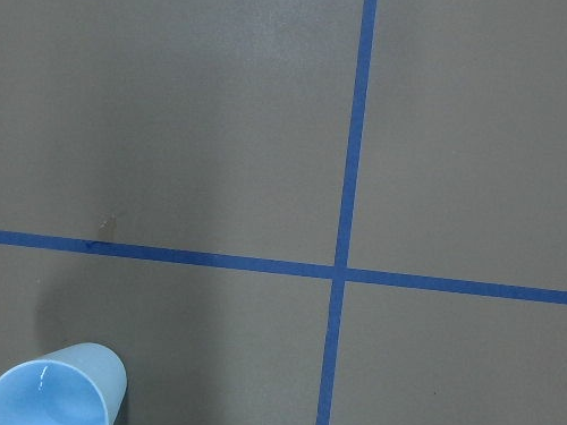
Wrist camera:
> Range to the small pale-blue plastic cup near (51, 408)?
38.6 centimetres
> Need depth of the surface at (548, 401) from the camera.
41.1 centimetres
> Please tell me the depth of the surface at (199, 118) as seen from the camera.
39.8 centimetres
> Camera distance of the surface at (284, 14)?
40.0 centimetres
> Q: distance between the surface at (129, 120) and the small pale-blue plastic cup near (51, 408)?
22.1 centimetres
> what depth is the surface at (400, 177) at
40.5 centimetres
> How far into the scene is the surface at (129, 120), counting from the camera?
39.6 centimetres
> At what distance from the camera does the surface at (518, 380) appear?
41.0 centimetres
